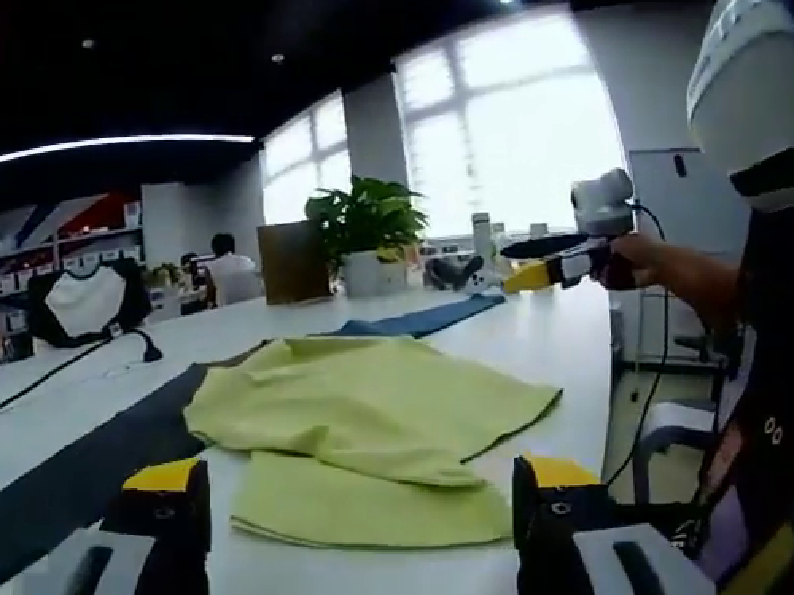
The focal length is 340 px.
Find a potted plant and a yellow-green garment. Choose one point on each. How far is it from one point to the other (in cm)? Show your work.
Potted plant: pixel (369, 223), depth ≈ 92.9 cm
Yellow-green garment: pixel (361, 428), depth ≈ 21.4 cm
Difference across the image ≈ 33.5 cm
Depth difference = 92.9 − 21.4 = 71.5 cm
Distance = √(difference across the image² + depth difference²) = √(33.5² + 71.5²) = 79.0 cm
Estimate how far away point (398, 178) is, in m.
2.706
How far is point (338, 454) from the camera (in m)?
0.187
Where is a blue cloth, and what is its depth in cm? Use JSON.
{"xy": [419, 325], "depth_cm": 52.9}
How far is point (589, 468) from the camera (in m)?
0.141
